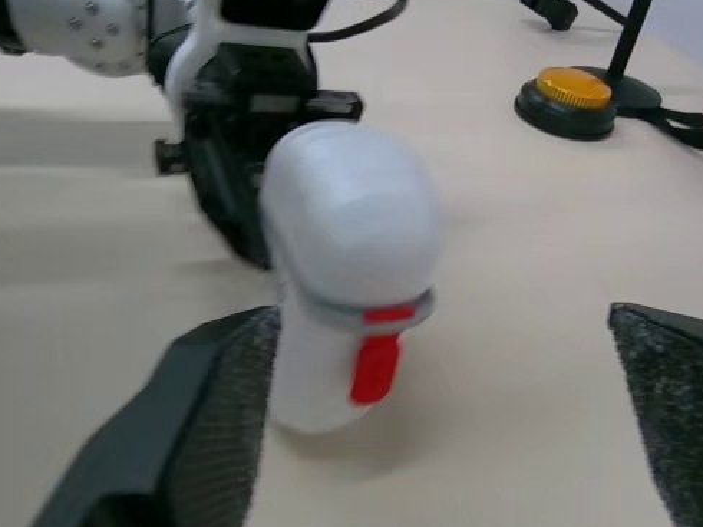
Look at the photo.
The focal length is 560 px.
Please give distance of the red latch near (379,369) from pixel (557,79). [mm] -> From the red latch near (379,369) to pixel (557,79) it is 357 millimeters.
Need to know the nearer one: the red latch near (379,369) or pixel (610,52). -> The nearer to the camera, of the red latch near (379,369) and pixel (610,52), is the red latch near (379,369).
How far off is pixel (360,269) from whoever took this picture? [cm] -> The distance between the lens and pixel (360,269) is 14.0 centimeters.
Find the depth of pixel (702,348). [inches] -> From the lens, pixel (702,348) is about 2.8 inches away.
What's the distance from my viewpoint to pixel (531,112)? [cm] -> The camera is separated from pixel (531,112) by 43.7 centimeters.
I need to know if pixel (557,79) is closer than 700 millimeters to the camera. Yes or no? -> Yes.
